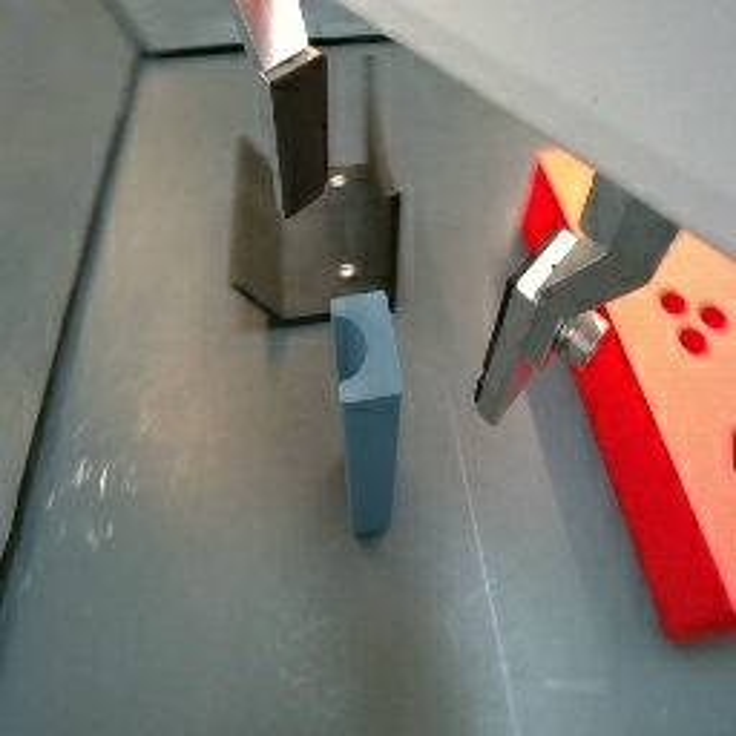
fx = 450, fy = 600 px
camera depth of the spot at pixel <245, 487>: 25.6 cm
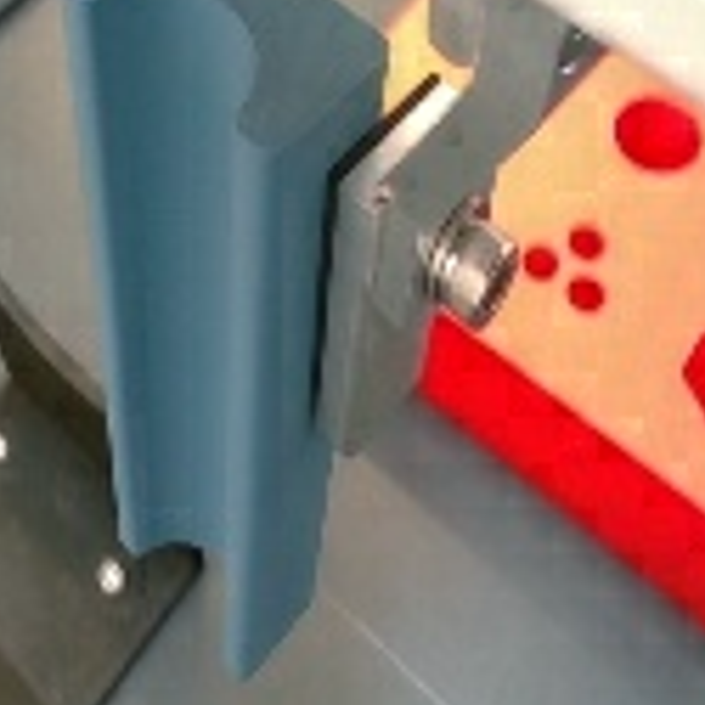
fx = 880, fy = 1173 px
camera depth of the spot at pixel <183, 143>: 12.7 cm
